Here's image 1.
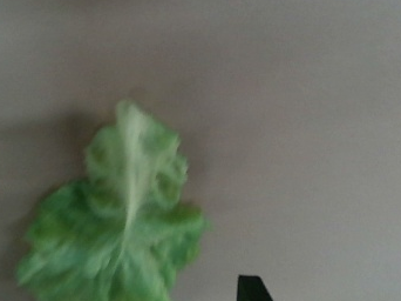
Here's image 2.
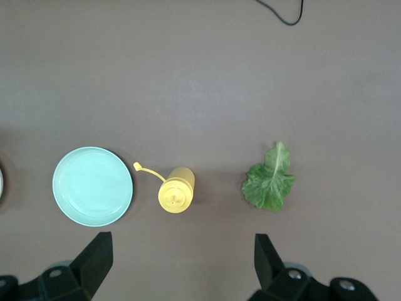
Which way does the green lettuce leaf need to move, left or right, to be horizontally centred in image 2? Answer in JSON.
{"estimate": "left"}
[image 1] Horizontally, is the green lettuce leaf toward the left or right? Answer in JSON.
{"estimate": "left"}
